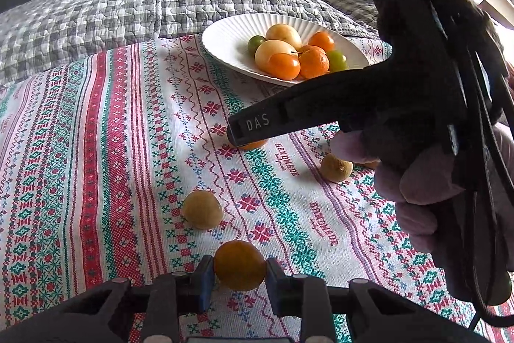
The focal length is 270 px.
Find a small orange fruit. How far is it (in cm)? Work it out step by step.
Location: (240, 265)
Edges: (239, 240), (239, 290)
Size in pixels = 290 − 240 = 50 px
Real size ≈ 2.8 cm
Distance from the camera = focal length × real size / size in pixels = 270 × 2.8 / 50 = 15.1 cm
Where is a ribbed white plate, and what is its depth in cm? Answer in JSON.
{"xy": [225, 38], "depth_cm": 30.6}
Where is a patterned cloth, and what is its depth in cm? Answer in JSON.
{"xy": [76, 166], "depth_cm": 21.3}
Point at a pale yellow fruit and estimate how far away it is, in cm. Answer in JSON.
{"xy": [280, 31], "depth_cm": 29.3}
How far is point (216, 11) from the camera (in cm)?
34.5
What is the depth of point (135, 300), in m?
0.09
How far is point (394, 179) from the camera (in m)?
0.12
